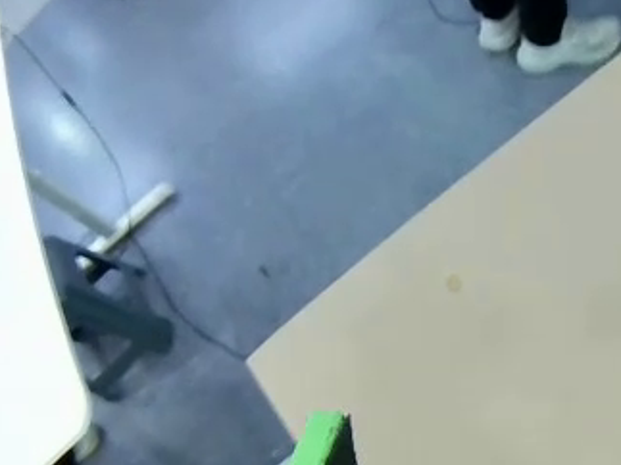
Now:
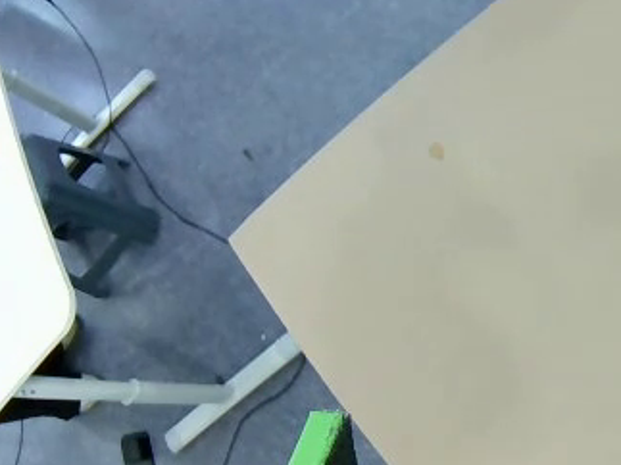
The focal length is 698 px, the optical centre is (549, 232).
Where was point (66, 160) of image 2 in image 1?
[83, 263]
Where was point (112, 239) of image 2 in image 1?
[126, 346]
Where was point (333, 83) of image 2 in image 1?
[351, 206]
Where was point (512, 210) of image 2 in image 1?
[528, 341]
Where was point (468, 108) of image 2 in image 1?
[486, 241]
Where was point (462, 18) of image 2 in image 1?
[478, 145]
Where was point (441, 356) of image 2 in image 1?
out of view
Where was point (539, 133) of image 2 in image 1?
[555, 266]
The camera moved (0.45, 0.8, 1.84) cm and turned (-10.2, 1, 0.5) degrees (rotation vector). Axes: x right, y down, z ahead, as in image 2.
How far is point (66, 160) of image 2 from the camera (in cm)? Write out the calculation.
In image 1: (83, 263)
Lens distortion: too large to triangulate
Depth by eye ≈ 174.7 cm
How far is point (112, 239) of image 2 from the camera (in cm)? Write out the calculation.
In image 1: (126, 346)
Lens distortion: too large to triangulate
Depth by eye ≈ 178.9 cm
